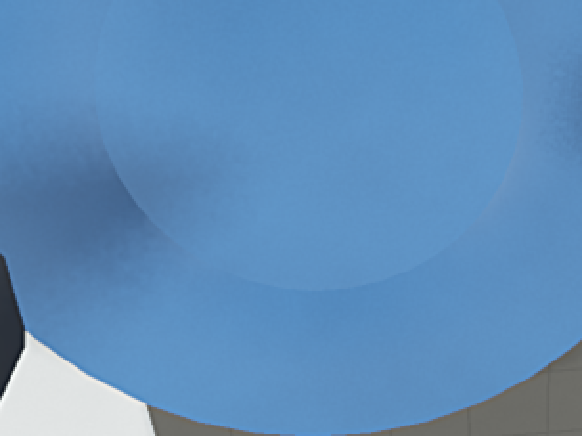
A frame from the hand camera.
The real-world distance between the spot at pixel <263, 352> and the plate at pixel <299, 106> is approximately 6 cm.
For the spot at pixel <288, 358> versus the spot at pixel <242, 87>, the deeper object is the spot at pixel <288, 358>.
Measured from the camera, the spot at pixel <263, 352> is 18 cm away.
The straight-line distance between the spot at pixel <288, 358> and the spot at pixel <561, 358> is 7 cm.
